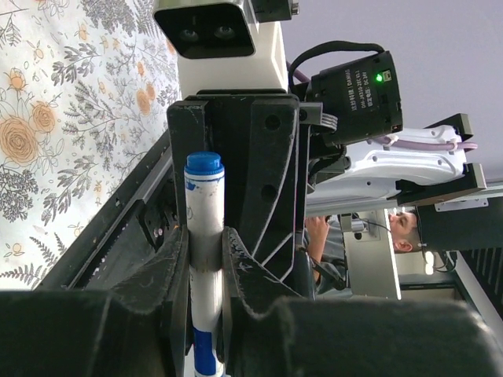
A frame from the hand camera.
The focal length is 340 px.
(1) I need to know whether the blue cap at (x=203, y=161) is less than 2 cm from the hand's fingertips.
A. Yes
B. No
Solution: B.
